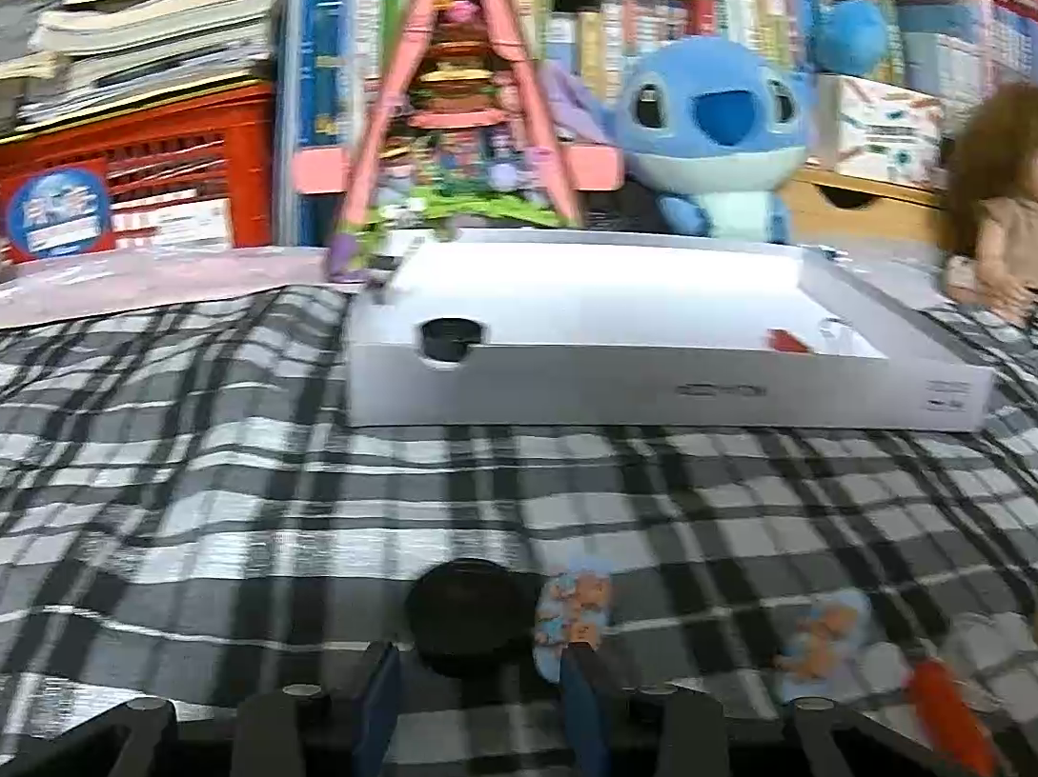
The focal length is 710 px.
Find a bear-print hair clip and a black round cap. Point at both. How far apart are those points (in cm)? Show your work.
Bear-print hair clip: at (568, 610), depth: about 18.4 cm
Black round cap: at (464, 615), depth: about 17.7 cm
Difference across the image: about 2.7 cm
Depth difference = 18.4 - 17.7 = 0.7 cm
Total distance = sqrt(difference across the image^2 + depth difference^2) = sqrt(2.7^2 + 0.7^2) = 2.8 cm
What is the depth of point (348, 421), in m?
0.276
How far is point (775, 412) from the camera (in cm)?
27.9
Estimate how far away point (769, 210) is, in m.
0.468
